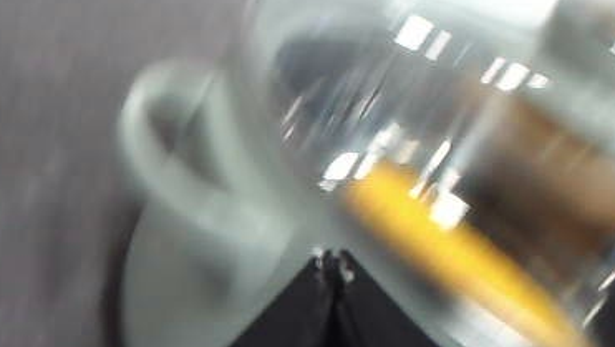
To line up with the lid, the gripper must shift right.
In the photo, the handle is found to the left of the gripper.
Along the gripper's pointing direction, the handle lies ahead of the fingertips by 7.8 centimeters.
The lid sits 34.3 centimeters from the camera.
